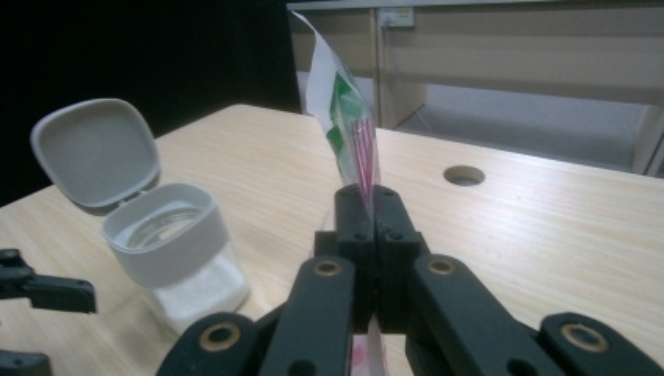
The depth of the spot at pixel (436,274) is 0.067 m.
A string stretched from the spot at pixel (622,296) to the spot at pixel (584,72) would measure 1.486 m.
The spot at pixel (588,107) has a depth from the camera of 2.103 m.
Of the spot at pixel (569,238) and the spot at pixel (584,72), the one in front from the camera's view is the spot at pixel (569,238).
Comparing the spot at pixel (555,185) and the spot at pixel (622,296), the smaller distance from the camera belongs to the spot at pixel (622,296).
